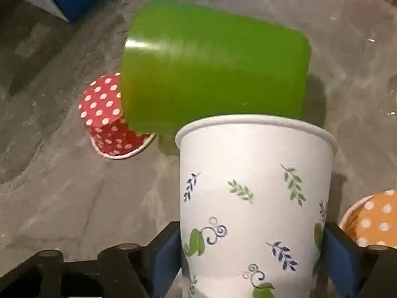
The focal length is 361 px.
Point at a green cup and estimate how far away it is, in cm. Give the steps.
Pixel: (213, 72)
Edge pixels: (120, 65), (304, 100)
Size in pixels = sqrt((304 - 120)^2 + (100 - 65)^2) = 187 px
True size: about 8.5 cm
Depth = focal length * true size / size in pixels = 361 * 8.5 / 187 = 16.4 cm
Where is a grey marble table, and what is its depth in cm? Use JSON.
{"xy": [10, 192], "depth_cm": 21.1}
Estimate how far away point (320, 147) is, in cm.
13.1
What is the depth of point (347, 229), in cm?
15.4
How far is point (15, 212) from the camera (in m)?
0.204
